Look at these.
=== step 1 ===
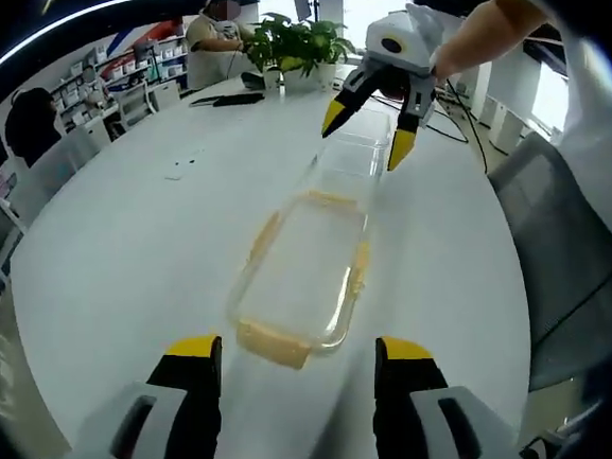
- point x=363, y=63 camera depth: 21.7 centimetres
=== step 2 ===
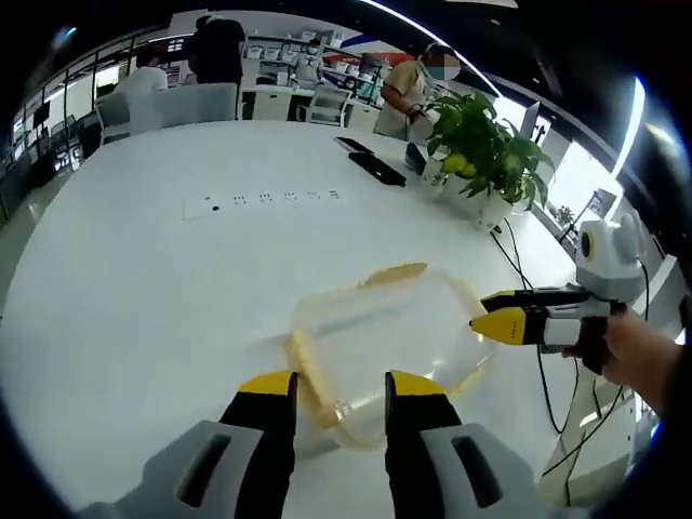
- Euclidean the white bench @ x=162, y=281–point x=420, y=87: 149.6 centimetres
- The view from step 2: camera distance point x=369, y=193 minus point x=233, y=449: 40.0 centimetres
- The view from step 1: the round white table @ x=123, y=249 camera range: 23.8 centimetres
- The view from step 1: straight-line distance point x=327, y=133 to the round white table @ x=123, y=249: 31.7 centimetres
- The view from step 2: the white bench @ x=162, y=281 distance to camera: 19.0 centimetres
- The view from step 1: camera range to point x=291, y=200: 29.0 centimetres
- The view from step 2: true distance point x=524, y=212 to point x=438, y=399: 151.8 centimetres
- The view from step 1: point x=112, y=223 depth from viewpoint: 27.4 centimetres
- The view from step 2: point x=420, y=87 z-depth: 97.8 centimetres
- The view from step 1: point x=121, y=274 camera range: 21.2 centimetres
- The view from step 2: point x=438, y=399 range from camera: 7.8 centimetres
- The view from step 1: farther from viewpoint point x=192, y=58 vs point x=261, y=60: point x=192, y=58
